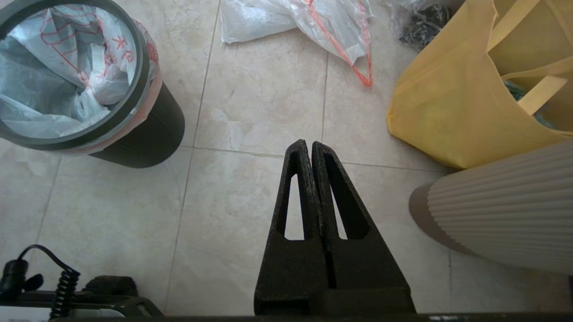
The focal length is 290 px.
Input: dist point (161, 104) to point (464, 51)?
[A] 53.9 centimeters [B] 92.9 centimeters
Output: A
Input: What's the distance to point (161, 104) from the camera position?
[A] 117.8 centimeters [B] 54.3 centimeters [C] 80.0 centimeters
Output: B
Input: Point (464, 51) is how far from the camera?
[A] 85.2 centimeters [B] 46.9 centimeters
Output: B
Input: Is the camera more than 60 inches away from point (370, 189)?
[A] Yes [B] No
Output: B
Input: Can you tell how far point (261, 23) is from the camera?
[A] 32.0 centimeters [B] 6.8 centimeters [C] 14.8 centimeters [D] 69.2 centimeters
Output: D
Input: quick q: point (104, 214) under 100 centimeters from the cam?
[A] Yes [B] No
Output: A
